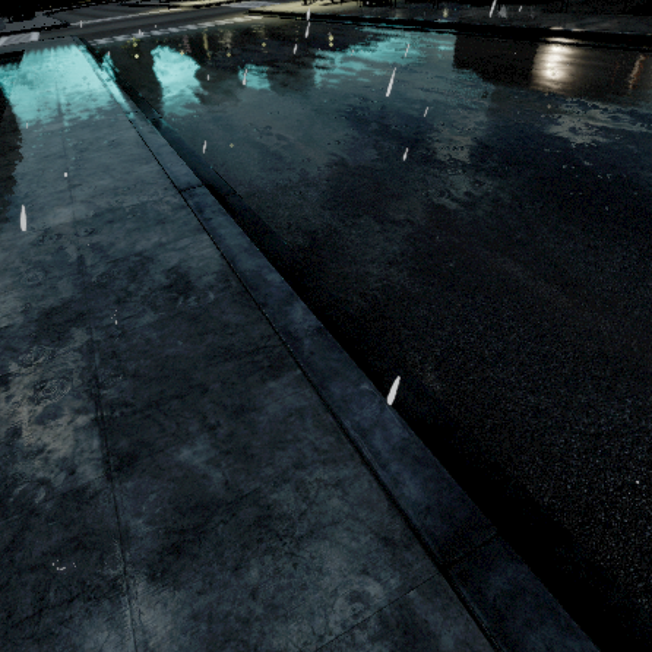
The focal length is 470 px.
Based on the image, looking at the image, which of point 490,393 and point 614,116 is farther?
point 614,116

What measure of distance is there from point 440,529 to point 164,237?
382 centimetres

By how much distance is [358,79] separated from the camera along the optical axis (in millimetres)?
10960

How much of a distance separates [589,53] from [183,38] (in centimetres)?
1902

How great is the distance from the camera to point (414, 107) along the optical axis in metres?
8.66

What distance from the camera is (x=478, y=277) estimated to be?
4276 mm

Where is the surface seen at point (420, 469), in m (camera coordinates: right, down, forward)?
(0.47, 0.72, 2.53)

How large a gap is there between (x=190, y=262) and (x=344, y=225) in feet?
5.94

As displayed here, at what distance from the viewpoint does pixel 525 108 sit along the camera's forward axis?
800cm

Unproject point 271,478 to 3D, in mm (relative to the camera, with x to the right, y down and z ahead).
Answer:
(-300, 791, 2569)

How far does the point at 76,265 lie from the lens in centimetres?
446

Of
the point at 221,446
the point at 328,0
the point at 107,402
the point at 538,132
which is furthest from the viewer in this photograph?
the point at 328,0

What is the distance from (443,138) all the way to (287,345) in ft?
17.7

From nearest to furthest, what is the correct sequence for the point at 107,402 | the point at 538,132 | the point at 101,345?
the point at 107,402, the point at 101,345, the point at 538,132

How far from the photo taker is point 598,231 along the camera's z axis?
4.71 meters

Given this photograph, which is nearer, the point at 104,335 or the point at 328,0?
the point at 104,335

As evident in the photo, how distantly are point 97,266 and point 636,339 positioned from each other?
4606 millimetres

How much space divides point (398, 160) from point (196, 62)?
12580 mm

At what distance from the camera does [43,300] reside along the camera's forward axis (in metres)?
4.03

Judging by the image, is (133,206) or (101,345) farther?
(133,206)

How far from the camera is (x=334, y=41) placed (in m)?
16.3

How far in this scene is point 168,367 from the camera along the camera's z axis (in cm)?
326

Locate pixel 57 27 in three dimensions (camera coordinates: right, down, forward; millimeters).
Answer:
(-23688, -26346, 37336)
